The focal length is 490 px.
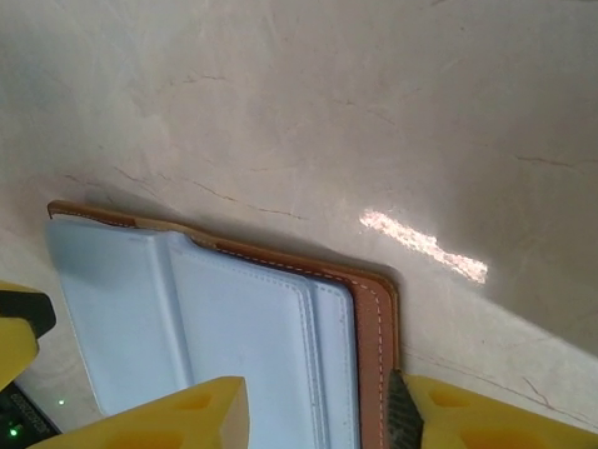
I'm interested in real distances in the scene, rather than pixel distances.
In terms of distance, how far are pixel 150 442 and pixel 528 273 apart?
0.244 feet

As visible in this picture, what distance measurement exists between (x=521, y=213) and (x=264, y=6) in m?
0.073

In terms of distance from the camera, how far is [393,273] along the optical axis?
0.117 meters

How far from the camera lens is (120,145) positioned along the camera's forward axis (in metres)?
0.173

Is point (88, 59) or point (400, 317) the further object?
point (88, 59)

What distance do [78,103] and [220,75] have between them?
0.079 meters

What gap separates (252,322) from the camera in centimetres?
14.2

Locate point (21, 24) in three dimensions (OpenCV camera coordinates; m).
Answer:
(-0.105, -0.076, 0.187)

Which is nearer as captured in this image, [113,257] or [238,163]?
[238,163]

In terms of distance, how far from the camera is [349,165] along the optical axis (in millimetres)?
114

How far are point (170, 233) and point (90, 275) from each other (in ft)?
0.172

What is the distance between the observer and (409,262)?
0.113 metres

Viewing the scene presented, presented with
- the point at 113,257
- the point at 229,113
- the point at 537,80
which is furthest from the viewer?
the point at 113,257

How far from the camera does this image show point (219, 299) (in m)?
0.149

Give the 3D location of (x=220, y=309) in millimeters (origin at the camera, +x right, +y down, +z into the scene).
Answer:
(-24, 26, 150)

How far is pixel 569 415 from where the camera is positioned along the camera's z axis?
101 mm

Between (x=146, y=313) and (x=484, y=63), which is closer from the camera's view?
(x=484, y=63)

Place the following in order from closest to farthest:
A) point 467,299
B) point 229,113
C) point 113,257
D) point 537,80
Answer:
point 537,80 < point 467,299 < point 229,113 < point 113,257

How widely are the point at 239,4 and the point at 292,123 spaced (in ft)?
0.102

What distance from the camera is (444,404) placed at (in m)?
0.077

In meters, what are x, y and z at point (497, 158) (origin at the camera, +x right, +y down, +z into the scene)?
(0.038, -0.013, 0.092)

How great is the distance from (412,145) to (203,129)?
6.6 centimetres

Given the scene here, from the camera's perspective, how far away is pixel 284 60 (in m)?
0.115
